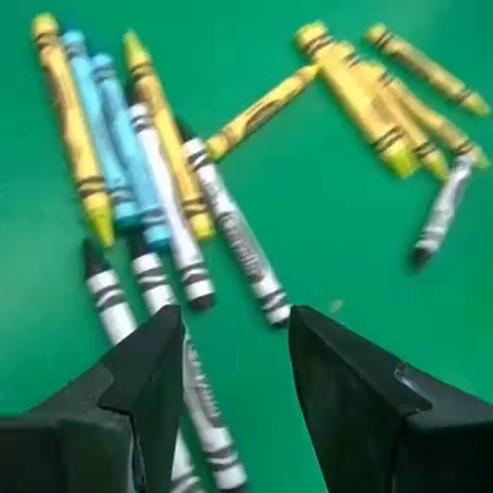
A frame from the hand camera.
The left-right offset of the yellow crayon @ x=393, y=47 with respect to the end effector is 10.2 centimetres to the right.
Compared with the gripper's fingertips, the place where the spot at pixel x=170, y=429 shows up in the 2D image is lower.
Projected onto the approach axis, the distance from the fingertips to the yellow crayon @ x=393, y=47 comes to 18.0 centimetres.
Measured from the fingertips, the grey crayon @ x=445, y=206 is 16.1 centimetres away.
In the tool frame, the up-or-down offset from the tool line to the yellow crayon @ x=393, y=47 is 7.9 centimetres up.
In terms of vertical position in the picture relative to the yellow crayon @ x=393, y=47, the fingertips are further down.
